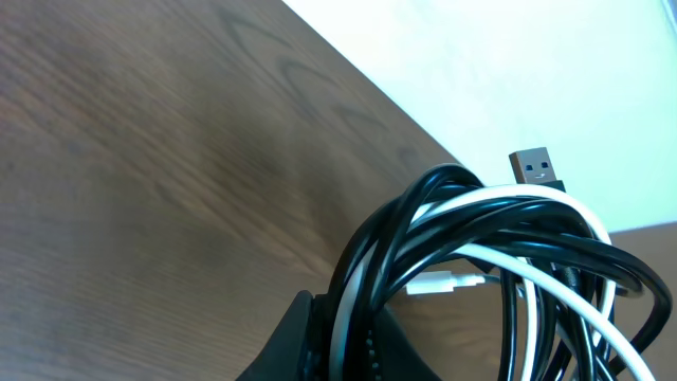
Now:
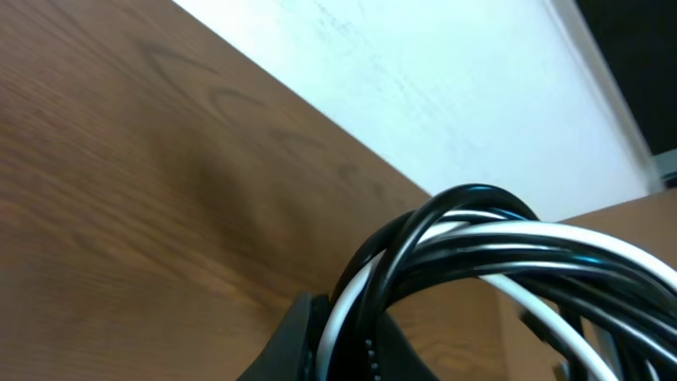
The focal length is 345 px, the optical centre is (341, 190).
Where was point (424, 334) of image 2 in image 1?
[470, 328]
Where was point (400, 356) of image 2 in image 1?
on the gripper
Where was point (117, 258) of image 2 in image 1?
[191, 211]
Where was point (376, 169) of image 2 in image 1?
[434, 156]
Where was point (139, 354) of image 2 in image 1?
[204, 301]
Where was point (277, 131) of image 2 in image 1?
[341, 108]
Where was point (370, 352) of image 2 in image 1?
on the gripper
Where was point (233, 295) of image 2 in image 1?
[290, 261]
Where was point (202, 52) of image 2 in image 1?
[276, 24]
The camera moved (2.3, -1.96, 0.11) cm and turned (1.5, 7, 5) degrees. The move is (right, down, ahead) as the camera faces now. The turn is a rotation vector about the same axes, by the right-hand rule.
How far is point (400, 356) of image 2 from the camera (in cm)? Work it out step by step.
In image 1: it moves with the camera, so can't triangulate
Depth by eye ≈ 6.2 cm
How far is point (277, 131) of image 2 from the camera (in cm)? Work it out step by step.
In image 1: (341, 108)
Lens distortion: small
Corrected for the turn = (341, 108) rotated by (-1.5, -7, -5) degrees = (292, 119)
Shift in x = 292 − 277 = 15 px
Pixels from centre = 292 − 341 = -49 px
Depth = (focal length × move right − pixels from centre × move ahead) / shift = (345 × 2.3 − (-49) × 0.11) / 15 = (793.5 − (-5.39)) / 15 = 798.89 / 15 = 53.3 cm
